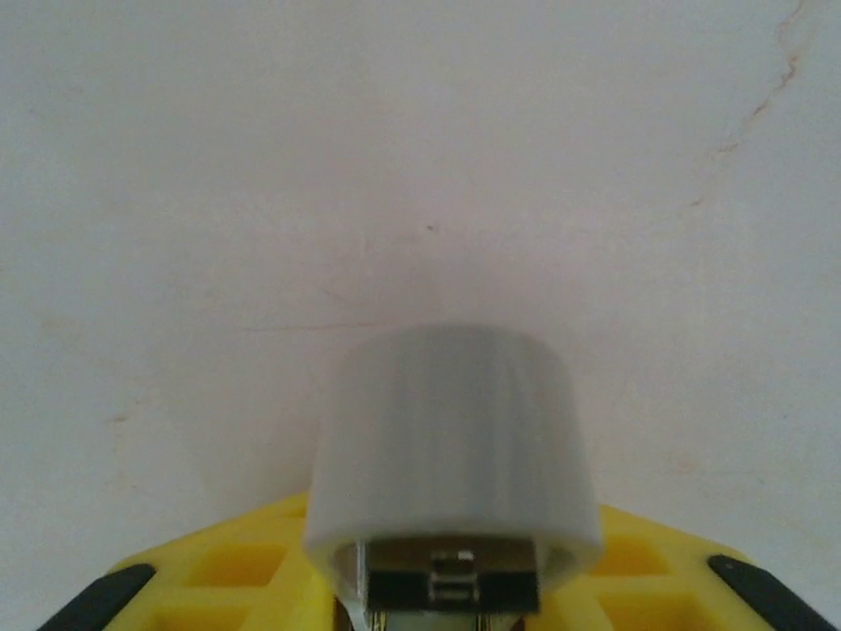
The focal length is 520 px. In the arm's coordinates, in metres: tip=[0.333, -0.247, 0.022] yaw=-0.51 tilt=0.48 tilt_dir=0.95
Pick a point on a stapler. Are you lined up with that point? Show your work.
Stapler: pixel (454, 435)
Spot straight below the gripper: (429, 507)
Error right in the image ≈ 0.001 m
Error up in the image ≈ 0.020 m
Image right, in the arm's axes = (cos(yaw), sin(yaw)) = (cos(-0.51), sin(-0.51)) = (0.873, -0.488)
Image up, in the arm's axes = (-sin(yaw), cos(yaw)) = (0.488, 0.873)
Move = error right × image right + error up × image up = 0.001 × (0.873, -0.488) + 0.020 × (0.488, 0.873) = (0.011, 0.017) m
Target = tip + move = (0.333, -0.247) + (0.011, 0.017) = (0.344, -0.230) m
Distance to move = √(0.011² + 0.017²) = 0.02025 m
Lined up (within 0.02 m)? 0.02025 ≥ 0.02, so no
